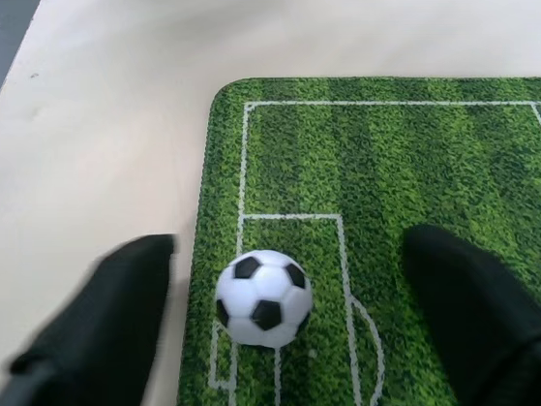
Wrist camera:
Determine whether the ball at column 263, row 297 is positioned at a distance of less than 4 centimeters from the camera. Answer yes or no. No.
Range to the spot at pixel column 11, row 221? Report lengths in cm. 11.8 centimeters.
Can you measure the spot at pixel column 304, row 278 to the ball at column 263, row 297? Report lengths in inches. 0.5 inches.
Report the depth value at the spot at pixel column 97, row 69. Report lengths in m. 0.162 meters.
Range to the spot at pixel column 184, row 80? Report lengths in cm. 15.7 centimeters.
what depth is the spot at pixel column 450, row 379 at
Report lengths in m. 0.077 meters.
